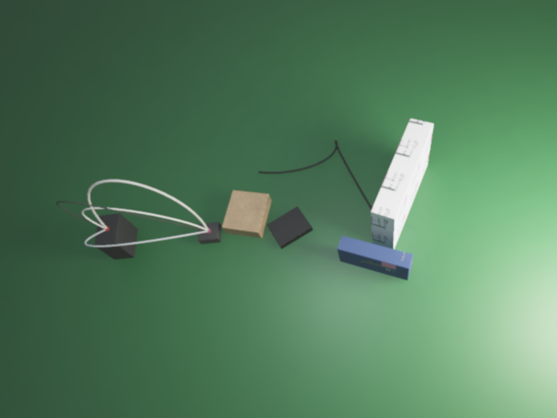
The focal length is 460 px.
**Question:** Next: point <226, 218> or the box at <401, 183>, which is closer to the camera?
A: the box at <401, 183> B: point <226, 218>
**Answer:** A

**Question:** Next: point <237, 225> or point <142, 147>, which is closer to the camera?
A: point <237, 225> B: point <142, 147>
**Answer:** A

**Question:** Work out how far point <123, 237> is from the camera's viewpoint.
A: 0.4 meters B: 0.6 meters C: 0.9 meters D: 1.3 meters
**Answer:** D

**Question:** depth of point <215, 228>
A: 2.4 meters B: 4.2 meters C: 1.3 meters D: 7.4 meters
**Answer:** C

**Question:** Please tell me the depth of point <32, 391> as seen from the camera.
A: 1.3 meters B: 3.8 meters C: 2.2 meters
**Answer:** A

